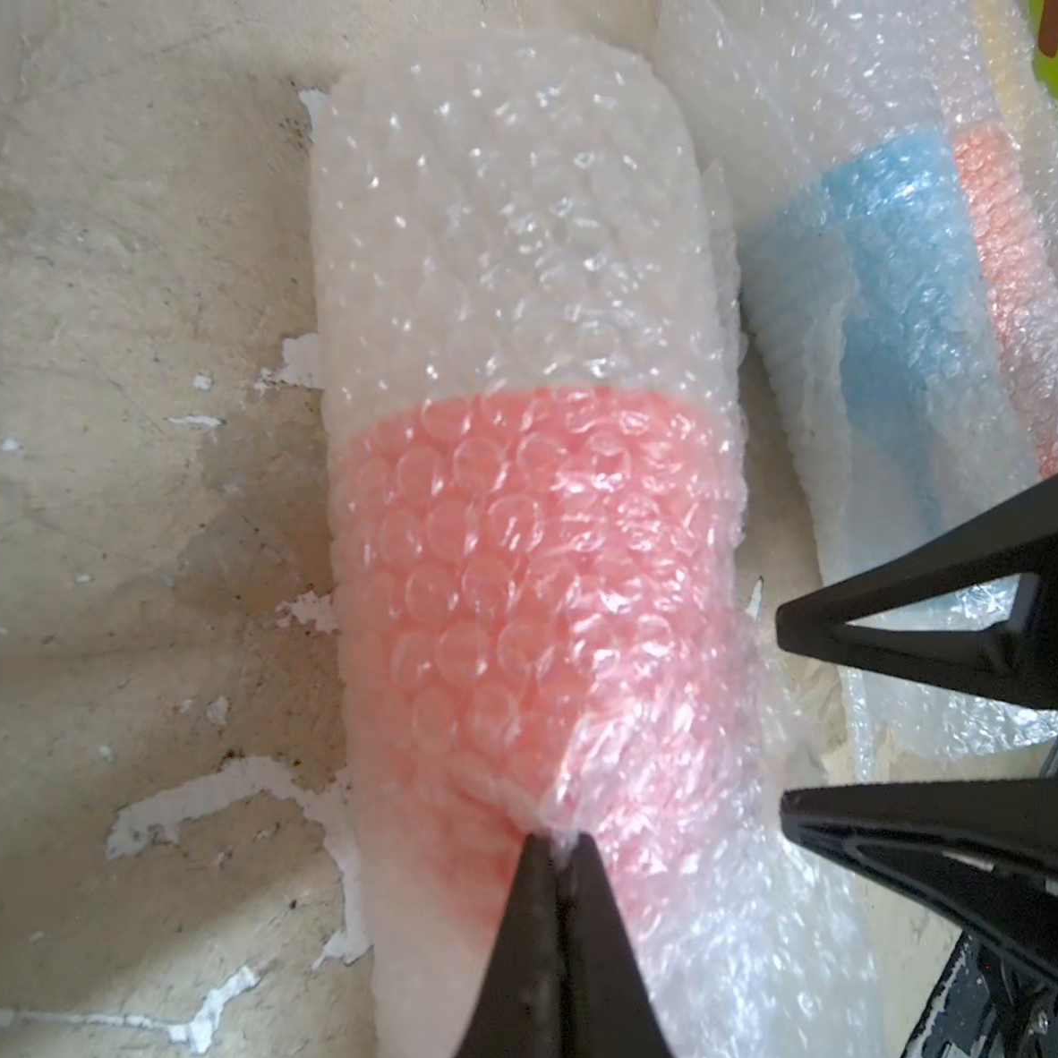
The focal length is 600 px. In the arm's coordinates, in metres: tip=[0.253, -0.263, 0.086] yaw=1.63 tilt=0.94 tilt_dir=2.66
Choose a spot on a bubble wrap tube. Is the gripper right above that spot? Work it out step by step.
Bubble wrap tube: at (519, 279)
Where the gripper would land: (387, 817)
Gap right in the picture ≈ -0.015 m, ignoring height (the point only appears right of the landing spot because of the viewpoint)
Gap up in the picture ≈ 0.092 m
Picture right, in the arm's axes = (cos(yaw), sin(yaw)) = (cos(1.63), sin(1.63)) = (-0.059, 0.998)
Picture up, in the arm's axes = (-sin(yaw), cos(yaw)) = (-0.998, -0.059)
Move = gap right × picture right + gap up × picture up = -0.015 × (-0.059, 0.998) + 0.092 × (-0.998, -0.059) = (-0.091, -0.020) m
Target = tip + move = (0.253, -0.263) + (-0.091, -0.020) = (0.162, -0.283) m
Distance to move = √((-0.091)² + (-0.020)²) = 0.093 m
Lined up (within 0.02 m)? 0.093 ≥ 0.02, so no
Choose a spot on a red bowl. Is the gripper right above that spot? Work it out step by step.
Red bowl: at (519, 578)
Where the gripper would land: (387, 817)
Gap right in the picture ≈ -0.012 m, ignoring height (the point only appears right of the landing spot because of the viewpoint)
Gap up in the picture ≈ 0.042 m
Picture right, in the arm's axes = (cos(yaw), sin(yaw)) = (cos(1.63), sin(1.63)) = (-0.059, 0.998)
Picture up, in the arm's axes = (-sin(yaw), cos(yaw)) = (-0.998, -0.059)
Move = gap right × picture right + gap up × picture up = -0.012 × (-0.059, 0.998) + 0.042 × (-0.998, -0.059) = (-0.041, -0.014) m
Target = tip + move = (0.253, -0.263) + (-0.041, -0.014) = (0.212, -0.277) m
Distance to move = √((-0.041)² + (-0.014)²) = 0.043 m
Lined up (within 0.02 m)? 0.043 ≥ 0.02, so no
